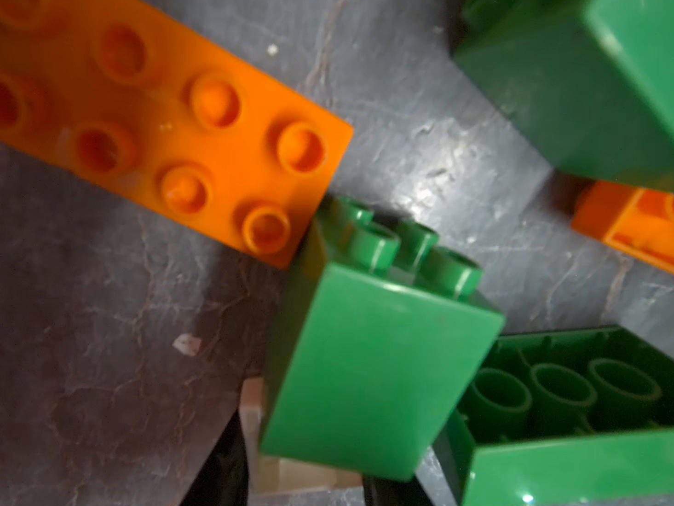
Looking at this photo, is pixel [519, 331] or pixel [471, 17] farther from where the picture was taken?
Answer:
Pixel [519, 331].
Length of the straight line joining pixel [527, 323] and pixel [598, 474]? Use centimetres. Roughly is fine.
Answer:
3cm.
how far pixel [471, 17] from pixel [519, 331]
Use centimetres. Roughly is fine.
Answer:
8cm.
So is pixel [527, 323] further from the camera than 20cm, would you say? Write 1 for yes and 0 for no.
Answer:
0
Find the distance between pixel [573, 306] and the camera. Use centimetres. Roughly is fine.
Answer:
10cm.
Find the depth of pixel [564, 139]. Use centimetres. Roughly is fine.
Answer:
7cm.
